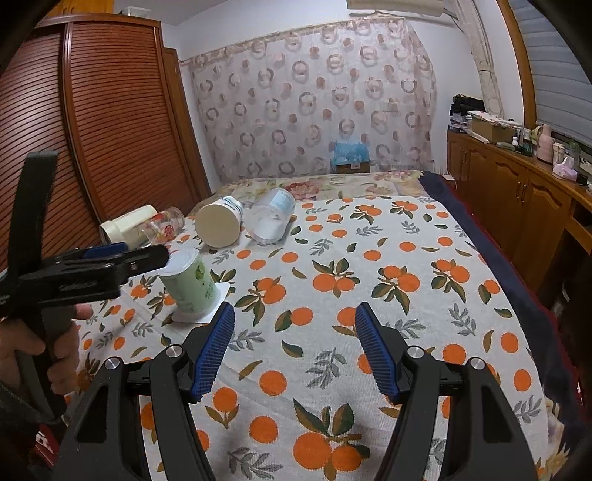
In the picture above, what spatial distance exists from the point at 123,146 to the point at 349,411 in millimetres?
1272

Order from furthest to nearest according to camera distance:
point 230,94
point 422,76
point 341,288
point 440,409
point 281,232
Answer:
point 230,94
point 422,76
point 281,232
point 341,288
point 440,409

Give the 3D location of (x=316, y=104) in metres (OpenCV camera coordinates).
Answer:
(0.205, -1.329, 1.785)

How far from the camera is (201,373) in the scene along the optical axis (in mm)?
67

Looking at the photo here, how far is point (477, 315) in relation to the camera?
0.506ft

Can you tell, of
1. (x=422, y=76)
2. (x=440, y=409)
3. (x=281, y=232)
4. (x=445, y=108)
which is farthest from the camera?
(x=445, y=108)

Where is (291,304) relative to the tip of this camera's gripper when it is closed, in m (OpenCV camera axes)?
(-0.004, 0.018, 0.092)

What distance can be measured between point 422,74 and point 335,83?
83.7 cm

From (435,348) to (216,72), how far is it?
8.444ft

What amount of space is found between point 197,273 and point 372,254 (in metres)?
0.20

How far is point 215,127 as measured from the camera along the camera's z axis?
2.03 m

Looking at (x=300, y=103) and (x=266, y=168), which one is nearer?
(x=300, y=103)

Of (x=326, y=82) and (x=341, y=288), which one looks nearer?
(x=341, y=288)

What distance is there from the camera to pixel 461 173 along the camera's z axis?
1531 mm

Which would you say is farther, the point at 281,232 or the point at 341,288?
the point at 281,232

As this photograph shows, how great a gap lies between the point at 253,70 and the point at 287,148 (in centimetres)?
89.1

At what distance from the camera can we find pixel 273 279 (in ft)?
0.85

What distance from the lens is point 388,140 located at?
5.908 ft

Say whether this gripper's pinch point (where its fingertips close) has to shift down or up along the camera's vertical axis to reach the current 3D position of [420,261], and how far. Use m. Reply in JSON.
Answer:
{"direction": "up", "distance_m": 0.022}

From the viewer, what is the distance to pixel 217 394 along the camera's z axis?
0.15 meters

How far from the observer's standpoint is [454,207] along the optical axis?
2.766ft

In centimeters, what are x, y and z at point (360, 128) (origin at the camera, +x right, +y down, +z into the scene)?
(60.9, -111.4, 183.3)

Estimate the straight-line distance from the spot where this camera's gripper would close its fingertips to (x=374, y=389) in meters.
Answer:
0.09

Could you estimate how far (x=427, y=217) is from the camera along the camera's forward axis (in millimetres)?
309

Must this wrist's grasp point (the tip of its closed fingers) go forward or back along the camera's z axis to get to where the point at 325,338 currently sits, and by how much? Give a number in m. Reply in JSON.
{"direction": "forward", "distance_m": 0.051}

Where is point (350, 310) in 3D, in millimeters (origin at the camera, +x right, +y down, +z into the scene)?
(51, 56, 201)

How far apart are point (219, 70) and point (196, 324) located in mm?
2452
